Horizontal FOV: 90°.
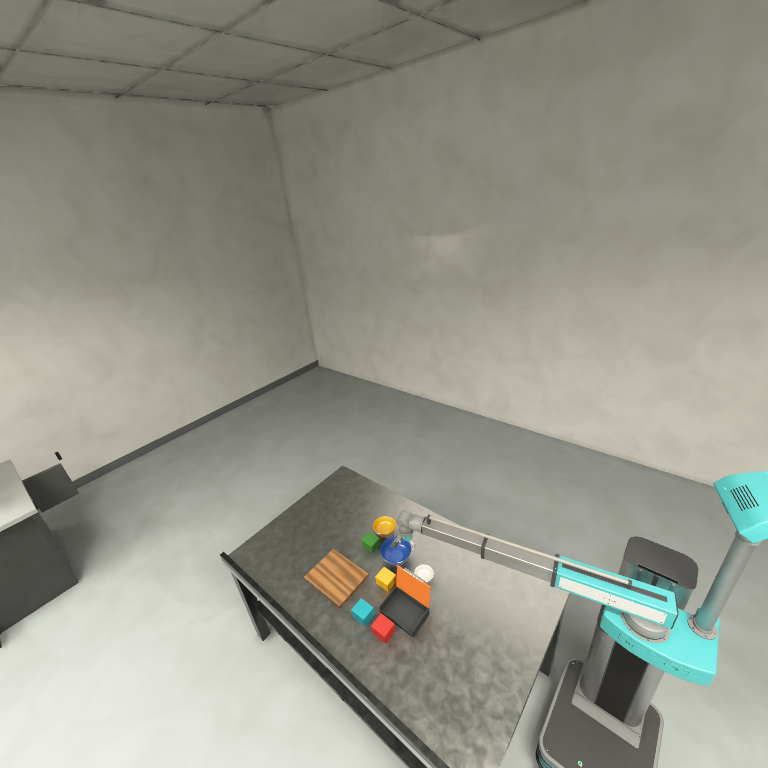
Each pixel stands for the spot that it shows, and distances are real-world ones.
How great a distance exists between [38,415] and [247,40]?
4.18m

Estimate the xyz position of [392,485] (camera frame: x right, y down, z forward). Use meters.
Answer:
(0.092, 1.095, 4.108)

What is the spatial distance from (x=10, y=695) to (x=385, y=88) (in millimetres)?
6130

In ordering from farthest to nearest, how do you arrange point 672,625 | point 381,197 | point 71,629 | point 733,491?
point 381,197 → point 71,629 → point 672,625 → point 733,491

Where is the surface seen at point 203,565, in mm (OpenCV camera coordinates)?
(-1624, 1633, 3426)

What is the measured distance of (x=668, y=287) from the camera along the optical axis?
128.64 inches

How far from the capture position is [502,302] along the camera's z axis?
4282 millimetres

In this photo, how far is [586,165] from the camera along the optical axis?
3.28 meters

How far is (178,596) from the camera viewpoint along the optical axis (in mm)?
3178

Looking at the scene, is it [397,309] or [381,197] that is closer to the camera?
[381,197]

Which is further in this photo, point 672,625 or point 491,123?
point 491,123

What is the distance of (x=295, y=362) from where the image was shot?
665.4 centimetres

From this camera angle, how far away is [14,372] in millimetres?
3885

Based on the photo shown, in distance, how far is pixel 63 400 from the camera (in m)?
4.25

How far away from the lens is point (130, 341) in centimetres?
462.3

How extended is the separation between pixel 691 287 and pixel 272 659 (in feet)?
14.28

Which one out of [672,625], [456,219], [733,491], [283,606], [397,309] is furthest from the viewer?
[397,309]

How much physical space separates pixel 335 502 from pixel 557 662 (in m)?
1.80

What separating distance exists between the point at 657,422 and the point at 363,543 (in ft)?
10.53

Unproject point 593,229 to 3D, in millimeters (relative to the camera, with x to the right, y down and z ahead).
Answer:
(1893, -1396, 3440)

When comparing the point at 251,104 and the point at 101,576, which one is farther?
the point at 251,104

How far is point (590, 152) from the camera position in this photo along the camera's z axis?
322.5 cm

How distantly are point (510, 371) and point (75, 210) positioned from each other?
5.04 metres
